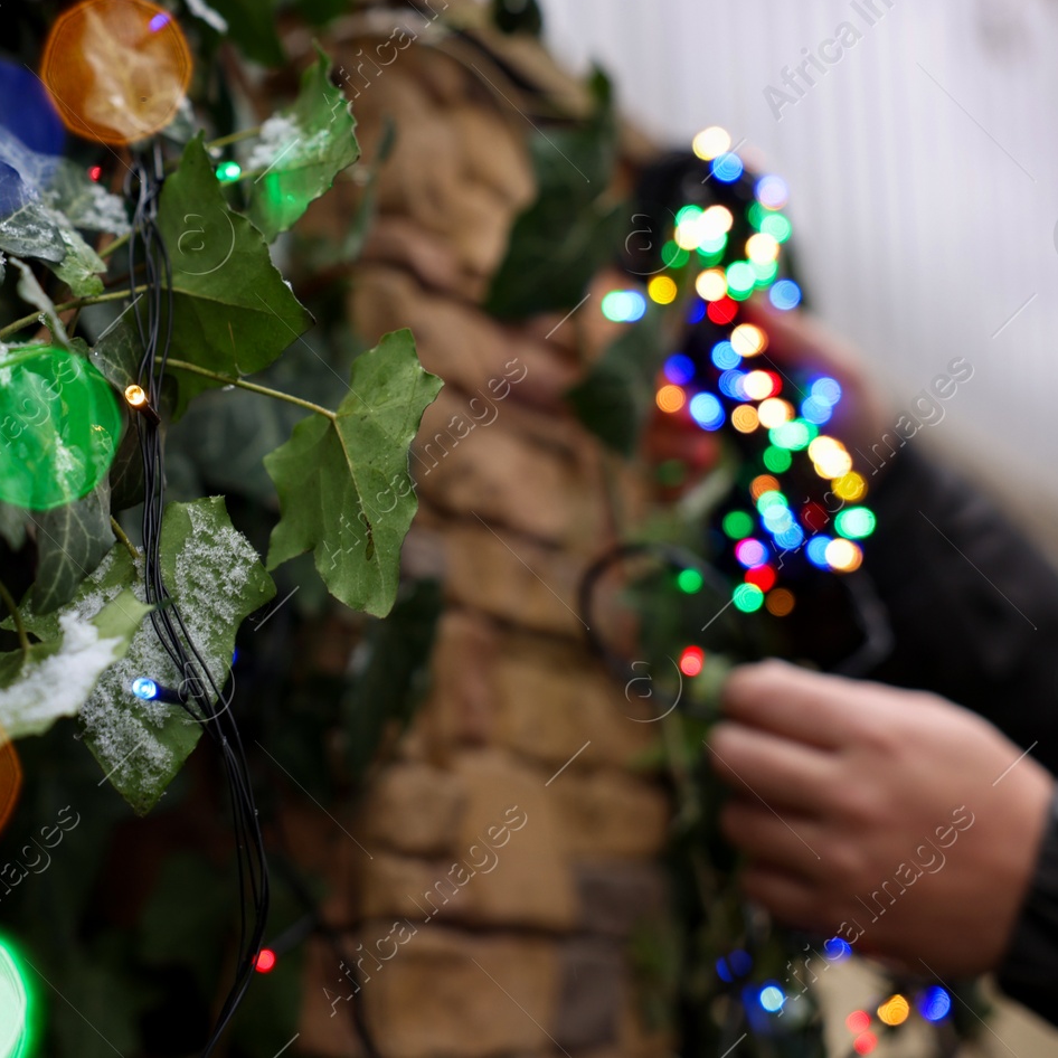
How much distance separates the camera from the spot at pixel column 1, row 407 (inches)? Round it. 13in
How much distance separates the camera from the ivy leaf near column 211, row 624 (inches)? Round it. 13in
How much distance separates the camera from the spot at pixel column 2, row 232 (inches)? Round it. 13in
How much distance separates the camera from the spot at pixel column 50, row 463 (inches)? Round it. 13in
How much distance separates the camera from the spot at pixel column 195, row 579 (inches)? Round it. 13in
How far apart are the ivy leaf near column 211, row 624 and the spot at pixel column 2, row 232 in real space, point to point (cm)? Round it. 12cm
